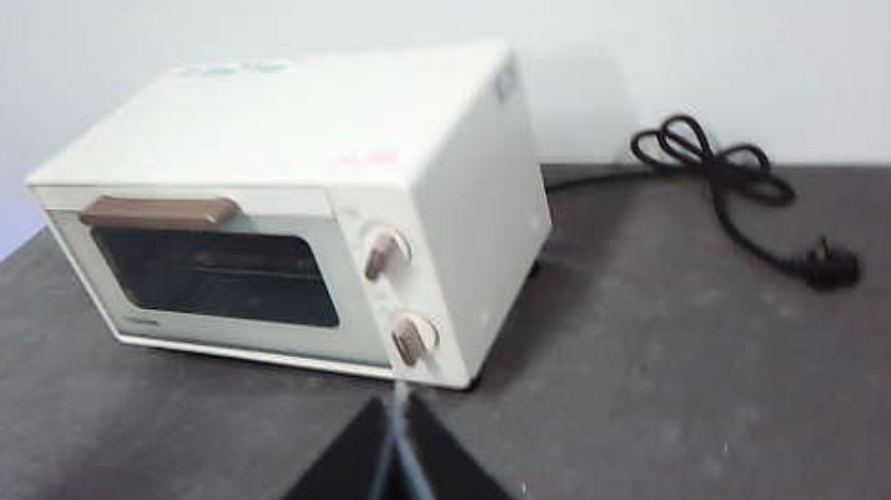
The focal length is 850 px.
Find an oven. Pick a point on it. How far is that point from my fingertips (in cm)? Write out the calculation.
Where the fingertips would meet: pixel (397, 416), depth ≈ 13.4 cm
Oven: pixel (318, 206), depth ≈ 56.5 cm
Forward = object depth - fingertip depth = 56.5 - 13.4 = 43.1 cm
Right of the fingertips ≈ -5.3 cm
Down from the fingertips ≈ -5.6 cm
Straight-line distance = √(forward² + right² + down²) = √(43.1² + (-5.3)² + (-5.6)²) = 43.8 cm
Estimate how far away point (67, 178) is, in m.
0.670
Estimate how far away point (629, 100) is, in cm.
81.3
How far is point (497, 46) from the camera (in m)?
0.657
